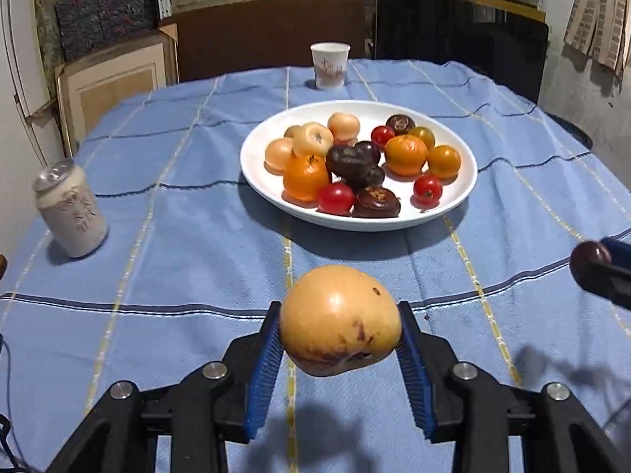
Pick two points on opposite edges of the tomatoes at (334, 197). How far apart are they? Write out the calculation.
Physical span ~ 3.1 cm
Edge pixels: (319, 195), (354, 201)
Apparent span = sqrt((354 - 319)**2 + (201 - 195)**2) = 36 px
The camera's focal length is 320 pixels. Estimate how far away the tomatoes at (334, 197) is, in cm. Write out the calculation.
Distance from the camera = focal length * physical span / apparent span = 320 * 3.1 / 36 = 27.6 cm
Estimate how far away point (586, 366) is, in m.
0.184
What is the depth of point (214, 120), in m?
0.467
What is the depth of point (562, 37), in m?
1.182
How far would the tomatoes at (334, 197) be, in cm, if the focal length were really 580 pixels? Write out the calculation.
Distance from the camera = focal length * physical span / apparent span = 580 * 3.1 / 36 = 49.9 cm
